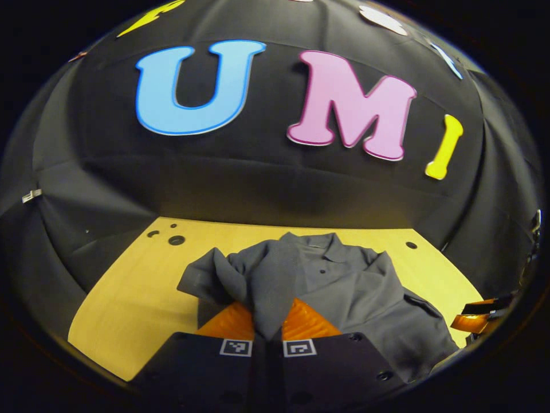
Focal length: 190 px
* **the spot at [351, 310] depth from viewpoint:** 12.3 inches
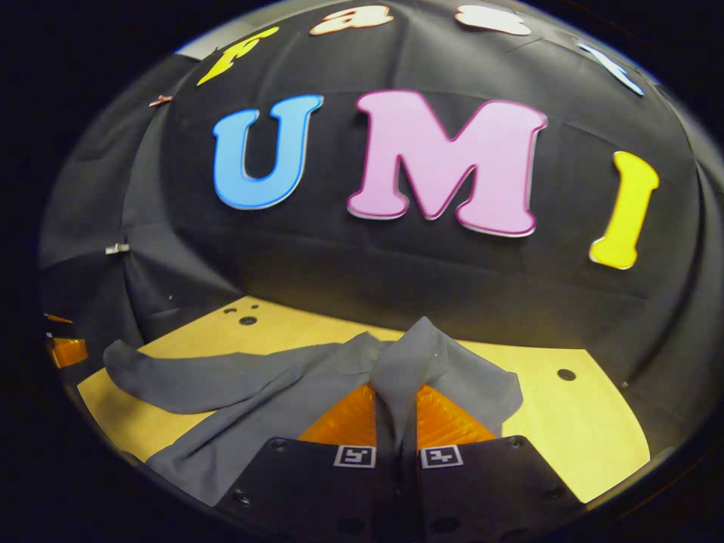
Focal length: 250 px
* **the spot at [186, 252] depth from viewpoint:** 28.9 inches
